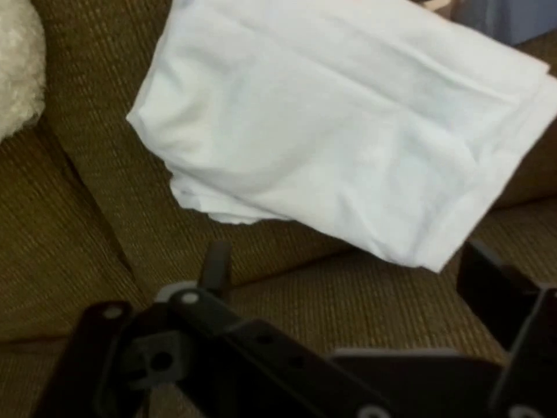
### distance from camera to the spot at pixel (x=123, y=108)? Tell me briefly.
24.8 cm from the camera.

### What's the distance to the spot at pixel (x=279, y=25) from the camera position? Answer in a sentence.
It's 18.2 cm away.

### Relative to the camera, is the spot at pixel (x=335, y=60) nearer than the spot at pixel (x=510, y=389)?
nope

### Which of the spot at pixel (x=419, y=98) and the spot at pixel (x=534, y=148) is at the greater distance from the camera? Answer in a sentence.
I'd go with the spot at pixel (x=534, y=148).

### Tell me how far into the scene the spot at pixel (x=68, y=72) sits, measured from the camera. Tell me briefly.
Close to 23.8 cm.

